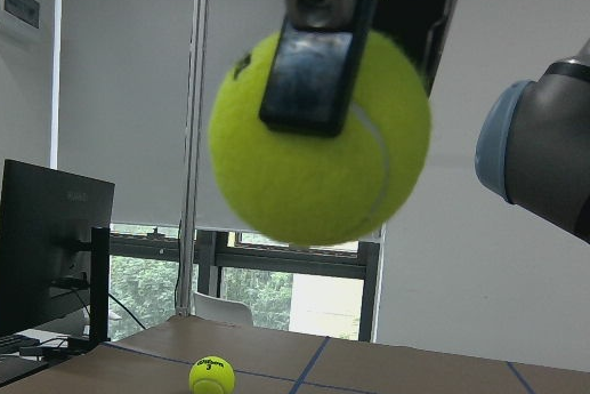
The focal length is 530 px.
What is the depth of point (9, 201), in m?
0.92
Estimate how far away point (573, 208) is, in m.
0.34
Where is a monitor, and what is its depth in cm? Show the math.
Pixel: (50, 268)
Opposite edges: (47, 321), (64, 172)
Apparent size = √((64 − 47)² + (321 − 172)²) = 150 px
Actual size ≈ 31.4 cm
Distance from the camera = focal length × actual size ÷ apparent size = 530 × 31.4 ÷ 150 = 110.9 cm
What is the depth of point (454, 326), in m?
2.30
